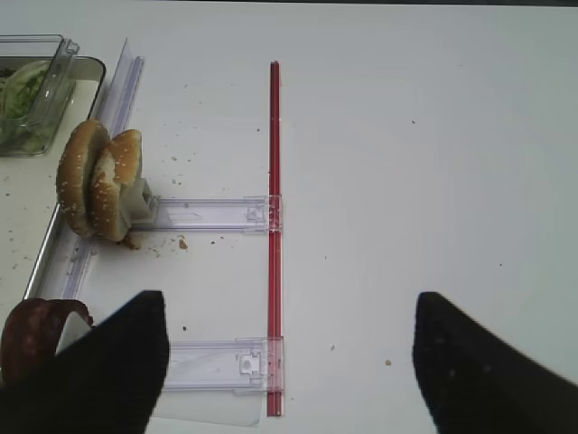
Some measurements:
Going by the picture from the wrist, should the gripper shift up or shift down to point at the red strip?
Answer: down
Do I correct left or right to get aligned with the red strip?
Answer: left
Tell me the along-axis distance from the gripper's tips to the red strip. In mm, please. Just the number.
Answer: 144
